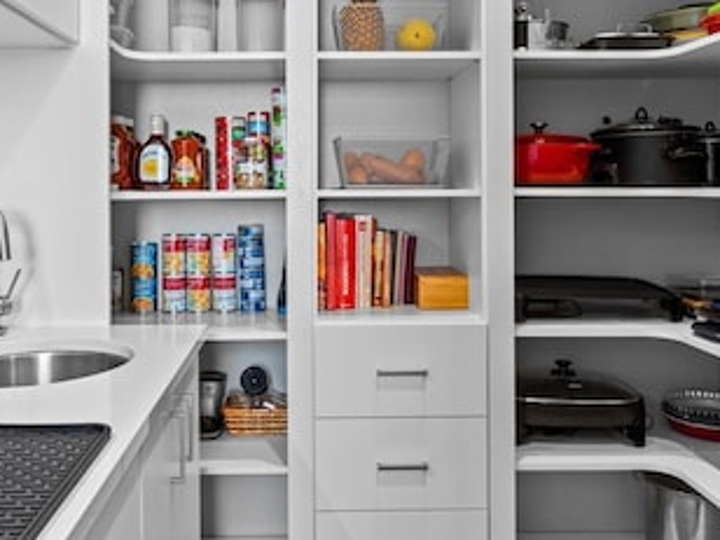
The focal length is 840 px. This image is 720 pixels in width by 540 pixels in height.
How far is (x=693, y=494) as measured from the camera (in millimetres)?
2518

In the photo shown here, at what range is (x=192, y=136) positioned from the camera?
2.43 meters

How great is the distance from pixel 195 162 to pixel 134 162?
18 centimetres

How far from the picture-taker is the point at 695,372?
2.85 metres

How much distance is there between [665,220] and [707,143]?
534 millimetres

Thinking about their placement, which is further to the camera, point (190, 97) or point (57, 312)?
point (190, 97)

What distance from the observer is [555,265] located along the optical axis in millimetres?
2770

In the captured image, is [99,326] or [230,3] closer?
[99,326]

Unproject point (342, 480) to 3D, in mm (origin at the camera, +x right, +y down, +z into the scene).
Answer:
(-52, 555, 2316)

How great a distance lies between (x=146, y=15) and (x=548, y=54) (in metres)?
1.25

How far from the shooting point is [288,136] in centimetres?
225

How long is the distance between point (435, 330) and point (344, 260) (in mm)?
333

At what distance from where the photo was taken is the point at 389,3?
103 inches

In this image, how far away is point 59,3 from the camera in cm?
192

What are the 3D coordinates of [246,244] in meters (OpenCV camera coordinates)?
(-0.34, -0.08, 2.52)

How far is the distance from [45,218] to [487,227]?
3.85 feet

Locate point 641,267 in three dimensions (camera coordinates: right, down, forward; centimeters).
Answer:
(90, -1, 280)

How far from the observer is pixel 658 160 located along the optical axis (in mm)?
2337

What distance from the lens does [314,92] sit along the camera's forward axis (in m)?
2.24

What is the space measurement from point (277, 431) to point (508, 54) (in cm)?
124
